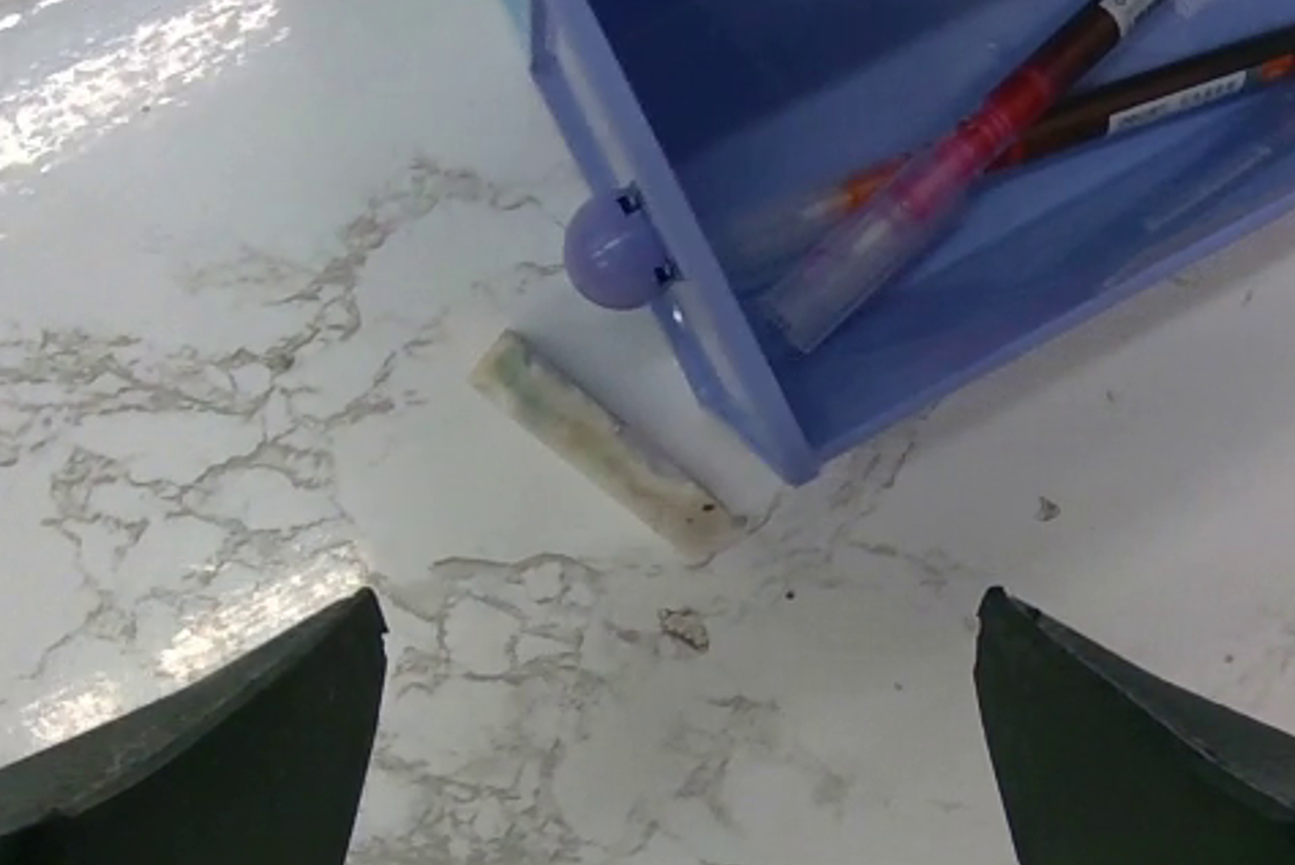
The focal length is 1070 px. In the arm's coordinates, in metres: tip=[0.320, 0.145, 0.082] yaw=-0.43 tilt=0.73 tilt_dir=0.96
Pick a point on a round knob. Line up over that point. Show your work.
Round knob: at (614, 252)
Spot straight below the gripper: (623, 539)
Offset right in the image ~ -0.005 m
Offset up in the image ~ 0.055 m
Image right, in the arm's axes = (cos(yaw), sin(yaw)) = (cos(-0.43), sin(-0.43)) = (0.909, -0.417)
Image up, in the arm's axes = (-sin(yaw), cos(yaw)) = (0.417, 0.909)
Move = offset right * image right + offset up * image up = -0.005 * (0.909, -0.417) + 0.055 * (0.417, 0.909) = (0.018, 0.052) m
Goal = tip + move = (0.320, 0.145) + (0.018, 0.052) = (0.338, 0.197) m
Length of the move = sqrt(0.018**2 + 0.052**2) = 0.055 m
Lined up before moving (within 0.02 m)? 0.055 >= 0.02, so no
